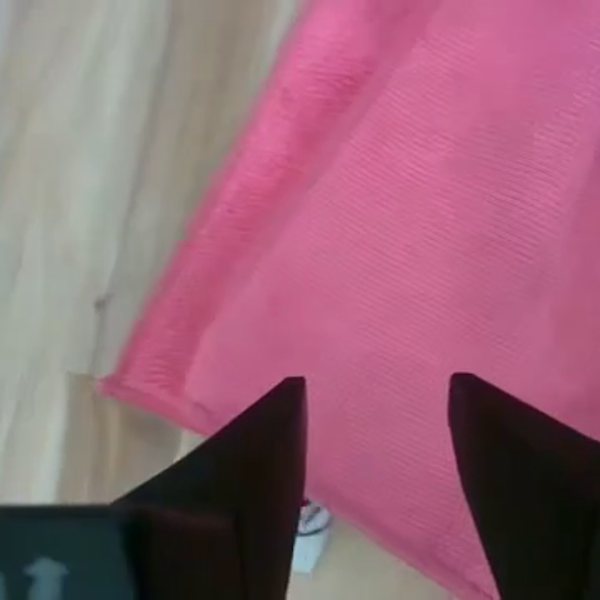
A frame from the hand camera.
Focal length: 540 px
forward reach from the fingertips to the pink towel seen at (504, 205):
67 millimeters
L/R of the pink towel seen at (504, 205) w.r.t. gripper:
Right
